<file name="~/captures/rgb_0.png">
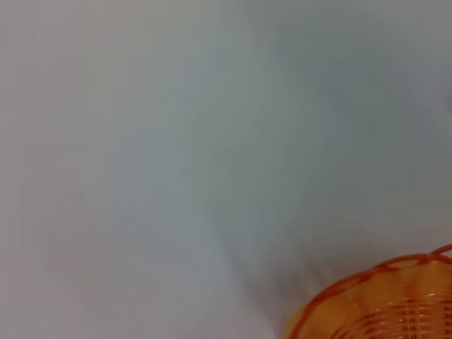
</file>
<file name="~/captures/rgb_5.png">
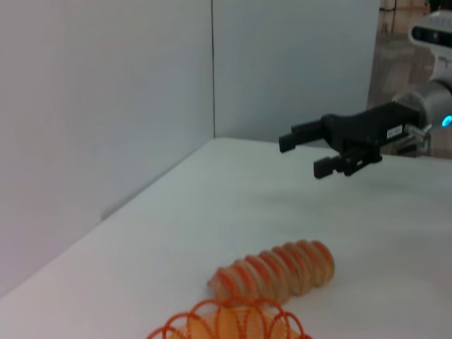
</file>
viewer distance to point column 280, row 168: 753 mm
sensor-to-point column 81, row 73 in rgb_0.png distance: 274 mm
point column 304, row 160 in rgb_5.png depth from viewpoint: 788 mm
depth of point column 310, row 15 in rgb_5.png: 776 mm
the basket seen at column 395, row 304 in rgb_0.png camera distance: 229 mm
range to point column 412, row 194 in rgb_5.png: 650 mm
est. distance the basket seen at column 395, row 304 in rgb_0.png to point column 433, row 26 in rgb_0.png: 204 mm
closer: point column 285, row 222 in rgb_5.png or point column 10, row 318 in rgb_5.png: point column 10, row 318 in rgb_5.png
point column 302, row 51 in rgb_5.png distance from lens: 804 mm
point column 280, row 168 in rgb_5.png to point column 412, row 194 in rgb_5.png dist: 214 mm
